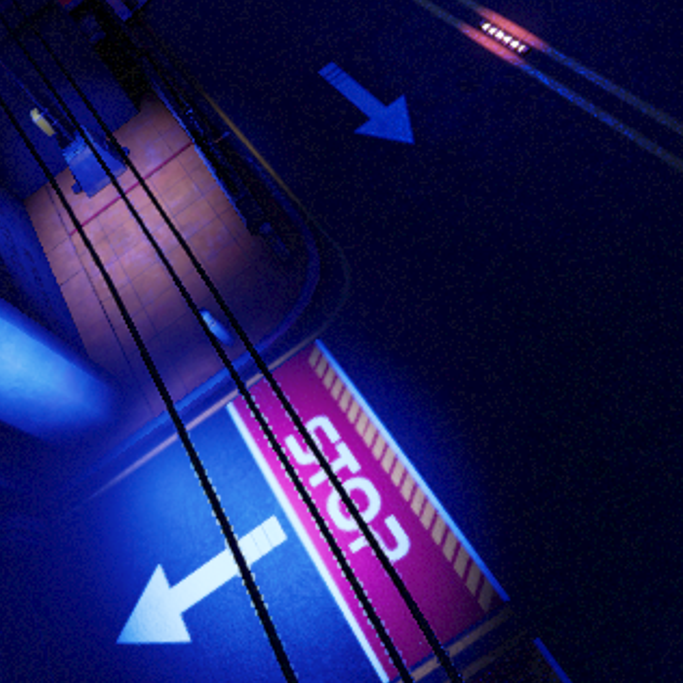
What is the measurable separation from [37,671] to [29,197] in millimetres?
9508

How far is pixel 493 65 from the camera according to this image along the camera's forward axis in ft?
41.3

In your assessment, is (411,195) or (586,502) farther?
(411,195)

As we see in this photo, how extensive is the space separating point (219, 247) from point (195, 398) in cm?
287

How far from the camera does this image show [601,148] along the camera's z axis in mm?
11385

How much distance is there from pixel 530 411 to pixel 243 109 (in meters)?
8.21

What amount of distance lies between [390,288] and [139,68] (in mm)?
7801

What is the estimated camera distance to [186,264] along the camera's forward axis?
12468 millimetres

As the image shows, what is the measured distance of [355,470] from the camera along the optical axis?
10.4 meters

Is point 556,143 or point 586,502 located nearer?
point 586,502

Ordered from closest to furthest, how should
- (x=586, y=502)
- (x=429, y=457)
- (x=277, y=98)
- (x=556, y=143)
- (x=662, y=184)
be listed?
(x=586, y=502)
(x=429, y=457)
(x=662, y=184)
(x=556, y=143)
(x=277, y=98)

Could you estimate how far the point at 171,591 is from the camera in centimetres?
1041

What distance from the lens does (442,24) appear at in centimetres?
1332

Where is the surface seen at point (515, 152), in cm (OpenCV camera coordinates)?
(276, -316, 1176)

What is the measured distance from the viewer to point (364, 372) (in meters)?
11.0

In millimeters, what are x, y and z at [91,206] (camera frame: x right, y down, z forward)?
(-5301, -2868, 13798)

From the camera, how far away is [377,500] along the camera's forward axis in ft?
33.4

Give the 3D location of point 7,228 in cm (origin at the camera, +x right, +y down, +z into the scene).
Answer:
(-648, -218, 1236)

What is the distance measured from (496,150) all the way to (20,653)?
10661 millimetres

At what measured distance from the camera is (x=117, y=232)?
13.3 metres

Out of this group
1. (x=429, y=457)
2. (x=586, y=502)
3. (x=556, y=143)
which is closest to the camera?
(x=586, y=502)

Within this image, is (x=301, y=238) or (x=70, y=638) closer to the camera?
(x=70, y=638)

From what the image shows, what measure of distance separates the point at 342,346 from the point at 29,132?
8218mm
